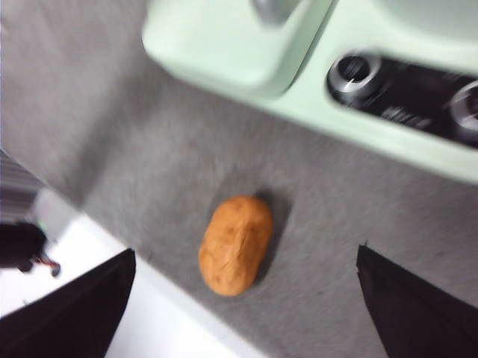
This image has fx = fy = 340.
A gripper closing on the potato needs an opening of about 58 mm.
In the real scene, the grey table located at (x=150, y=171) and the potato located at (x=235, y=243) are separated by 171 mm, point to point.
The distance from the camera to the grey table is 405 mm.
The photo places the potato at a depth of 287 mm.
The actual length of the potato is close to 93 mm.
